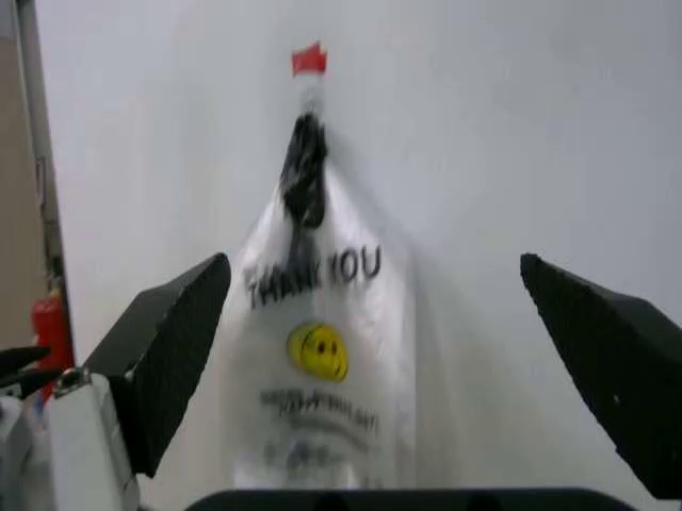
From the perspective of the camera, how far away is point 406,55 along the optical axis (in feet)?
1.42

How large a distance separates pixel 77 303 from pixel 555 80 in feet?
3.44

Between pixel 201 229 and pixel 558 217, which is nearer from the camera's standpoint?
pixel 558 217

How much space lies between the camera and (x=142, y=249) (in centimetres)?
72.1

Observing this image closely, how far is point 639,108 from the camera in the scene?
0.33 m

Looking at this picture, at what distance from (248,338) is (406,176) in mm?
294

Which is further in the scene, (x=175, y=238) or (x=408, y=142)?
(x=175, y=238)

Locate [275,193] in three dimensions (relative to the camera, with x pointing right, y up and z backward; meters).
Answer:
(-0.091, 0.073, -0.518)

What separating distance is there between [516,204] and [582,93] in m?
0.10

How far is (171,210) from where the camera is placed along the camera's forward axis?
0.67 meters

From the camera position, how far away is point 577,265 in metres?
0.37

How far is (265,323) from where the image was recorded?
0.52 meters

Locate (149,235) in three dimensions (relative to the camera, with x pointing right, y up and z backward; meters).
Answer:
(-0.384, 0.035, -0.706)

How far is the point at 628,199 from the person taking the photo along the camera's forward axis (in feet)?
1.13

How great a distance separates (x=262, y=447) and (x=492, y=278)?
0.39 m

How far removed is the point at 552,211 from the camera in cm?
37.4

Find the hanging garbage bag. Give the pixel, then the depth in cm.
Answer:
(320, 352), 49.8 cm

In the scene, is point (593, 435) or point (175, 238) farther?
point (175, 238)
